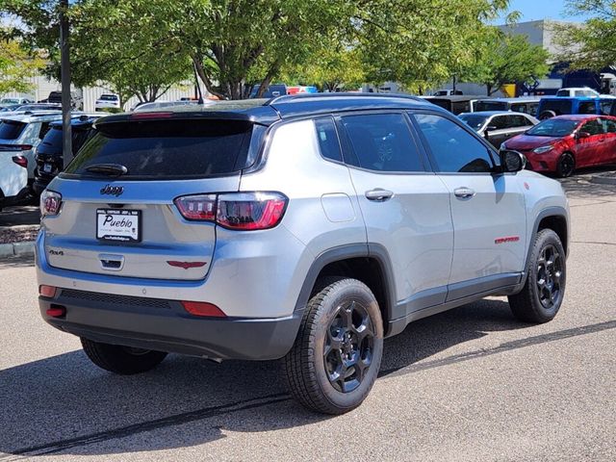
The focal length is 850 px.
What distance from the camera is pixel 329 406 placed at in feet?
15.6

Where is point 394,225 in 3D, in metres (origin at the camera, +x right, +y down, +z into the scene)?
(0.52, -0.03, 5.16)

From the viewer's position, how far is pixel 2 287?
8922 millimetres

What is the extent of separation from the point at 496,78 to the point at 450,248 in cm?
5059

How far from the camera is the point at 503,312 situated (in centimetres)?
739

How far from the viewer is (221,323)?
4387mm

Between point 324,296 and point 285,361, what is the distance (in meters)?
0.41

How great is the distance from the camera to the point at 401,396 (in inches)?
205

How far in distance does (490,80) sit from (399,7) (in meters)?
41.7

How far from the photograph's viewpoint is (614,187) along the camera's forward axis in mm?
18656

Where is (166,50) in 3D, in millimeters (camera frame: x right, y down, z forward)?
(-2121, -2714, 12844)

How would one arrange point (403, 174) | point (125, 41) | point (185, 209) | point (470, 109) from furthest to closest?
1. point (470, 109)
2. point (125, 41)
3. point (403, 174)
4. point (185, 209)

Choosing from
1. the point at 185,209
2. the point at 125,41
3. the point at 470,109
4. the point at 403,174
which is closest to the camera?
the point at 185,209

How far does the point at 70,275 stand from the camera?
4.85 m

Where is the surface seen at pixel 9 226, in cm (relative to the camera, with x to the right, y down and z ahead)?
(-463, -7, 1323)

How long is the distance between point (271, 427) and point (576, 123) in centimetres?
1782

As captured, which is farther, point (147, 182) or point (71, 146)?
point (71, 146)

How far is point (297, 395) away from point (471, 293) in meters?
1.79

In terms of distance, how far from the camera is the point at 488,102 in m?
29.0

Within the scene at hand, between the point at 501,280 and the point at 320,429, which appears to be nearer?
the point at 320,429

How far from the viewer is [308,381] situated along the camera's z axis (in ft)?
15.2

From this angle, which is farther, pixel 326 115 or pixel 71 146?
pixel 71 146

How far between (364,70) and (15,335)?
23320 millimetres
